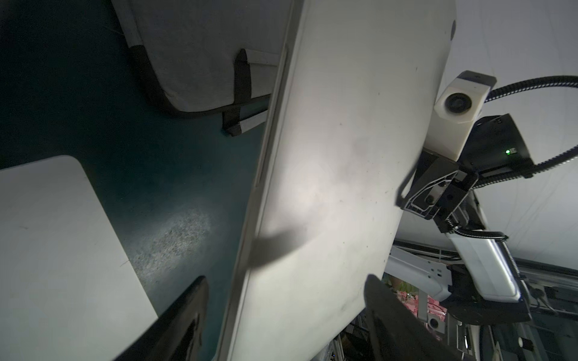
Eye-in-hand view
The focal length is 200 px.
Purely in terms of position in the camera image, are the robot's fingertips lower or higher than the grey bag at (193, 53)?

The robot's fingertips are lower in the camera image.

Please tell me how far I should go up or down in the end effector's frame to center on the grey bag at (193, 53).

It's 0.101 metres up.

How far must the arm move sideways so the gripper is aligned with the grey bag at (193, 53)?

0.113 metres to the left, approximately.

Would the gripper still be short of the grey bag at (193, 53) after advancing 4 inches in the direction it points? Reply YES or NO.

YES.

